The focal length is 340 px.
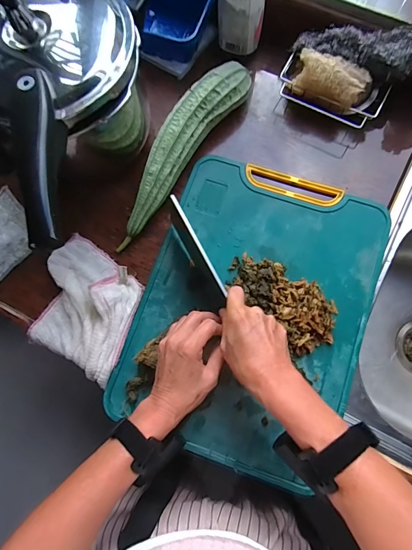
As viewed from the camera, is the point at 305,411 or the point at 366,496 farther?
the point at 305,411

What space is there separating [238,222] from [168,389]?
0.818 ft

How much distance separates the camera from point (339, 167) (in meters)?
0.515

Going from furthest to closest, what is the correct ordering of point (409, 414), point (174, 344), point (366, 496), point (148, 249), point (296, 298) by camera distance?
1. point (409, 414)
2. point (148, 249)
3. point (296, 298)
4. point (174, 344)
5. point (366, 496)

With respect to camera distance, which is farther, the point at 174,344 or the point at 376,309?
the point at 376,309

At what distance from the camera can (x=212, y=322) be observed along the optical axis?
15.65 inches

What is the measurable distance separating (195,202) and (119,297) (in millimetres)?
176

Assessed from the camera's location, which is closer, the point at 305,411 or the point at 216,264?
the point at 305,411

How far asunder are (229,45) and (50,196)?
1.282 ft

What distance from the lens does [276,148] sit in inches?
20.96

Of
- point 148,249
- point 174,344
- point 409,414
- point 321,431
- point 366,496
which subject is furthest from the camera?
point 409,414

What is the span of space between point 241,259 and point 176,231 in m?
0.102

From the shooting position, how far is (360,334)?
1.511ft

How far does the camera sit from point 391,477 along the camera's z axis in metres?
0.269

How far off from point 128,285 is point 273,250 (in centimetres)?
20.8

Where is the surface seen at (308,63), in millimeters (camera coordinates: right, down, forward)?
(143, -295, 480)

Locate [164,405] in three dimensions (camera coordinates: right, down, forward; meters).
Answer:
(-0.045, 0.140, 0.368)

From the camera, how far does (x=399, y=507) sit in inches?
9.77

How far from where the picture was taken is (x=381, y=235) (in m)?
0.485

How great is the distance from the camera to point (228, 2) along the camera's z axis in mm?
473

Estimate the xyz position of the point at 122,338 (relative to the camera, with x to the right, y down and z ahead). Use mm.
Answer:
(-112, 86, 462)

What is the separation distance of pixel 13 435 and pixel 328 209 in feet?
5.298

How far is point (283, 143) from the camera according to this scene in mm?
533
